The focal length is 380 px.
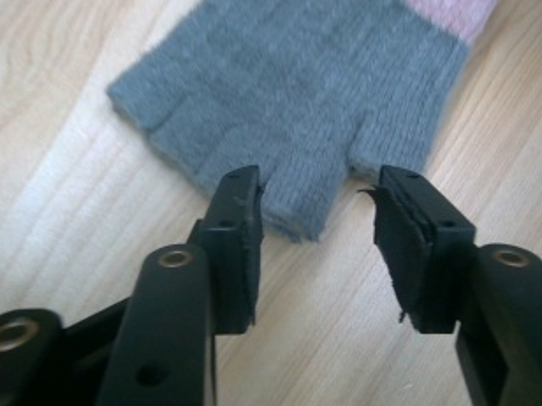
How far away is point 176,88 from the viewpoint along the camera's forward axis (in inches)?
6.04

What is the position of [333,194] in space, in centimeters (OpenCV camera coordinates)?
(2.5, -0.3, 14.9)

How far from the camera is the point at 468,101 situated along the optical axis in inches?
6.64

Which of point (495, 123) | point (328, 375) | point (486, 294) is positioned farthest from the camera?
point (495, 123)

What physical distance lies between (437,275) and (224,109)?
0.348 feet

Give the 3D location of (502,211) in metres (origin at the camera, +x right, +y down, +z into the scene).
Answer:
(0.101, 0.004, 0.160)

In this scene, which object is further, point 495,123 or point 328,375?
point 495,123

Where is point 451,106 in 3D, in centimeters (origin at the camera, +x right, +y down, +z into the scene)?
(8.1, -4.4, 16.8)

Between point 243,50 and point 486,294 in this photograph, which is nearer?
point 486,294

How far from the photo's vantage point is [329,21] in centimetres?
15.9

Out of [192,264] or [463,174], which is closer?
[192,264]

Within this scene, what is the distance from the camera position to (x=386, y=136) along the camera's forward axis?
15.2cm

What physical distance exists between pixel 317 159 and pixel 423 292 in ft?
0.26

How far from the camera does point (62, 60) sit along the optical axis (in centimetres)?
16.2

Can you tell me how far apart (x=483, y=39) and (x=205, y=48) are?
12.9 cm

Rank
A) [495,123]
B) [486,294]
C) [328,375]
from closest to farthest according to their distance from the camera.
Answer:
[486,294] → [328,375] → [495,123]

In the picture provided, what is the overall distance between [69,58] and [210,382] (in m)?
0.16

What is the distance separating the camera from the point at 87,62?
0.16 m

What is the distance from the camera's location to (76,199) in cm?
15.2

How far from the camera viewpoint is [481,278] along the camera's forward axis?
68mm

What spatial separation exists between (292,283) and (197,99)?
8.2 cm

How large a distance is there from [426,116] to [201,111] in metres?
0.09

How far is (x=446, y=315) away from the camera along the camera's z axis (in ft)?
0.26
